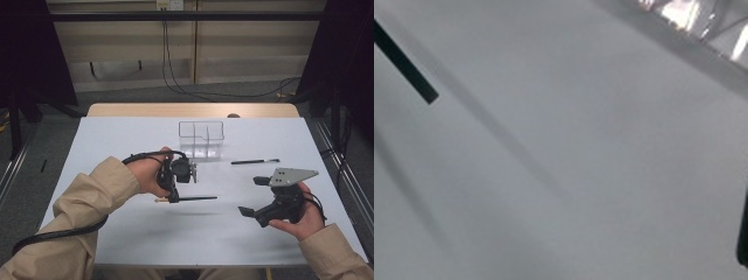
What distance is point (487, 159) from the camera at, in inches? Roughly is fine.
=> 8 in
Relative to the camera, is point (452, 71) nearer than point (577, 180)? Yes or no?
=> no
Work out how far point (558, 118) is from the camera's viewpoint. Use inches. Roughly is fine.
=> 9 in
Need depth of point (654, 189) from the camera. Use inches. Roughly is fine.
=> 8 in
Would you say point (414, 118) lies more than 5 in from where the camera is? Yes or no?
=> yes
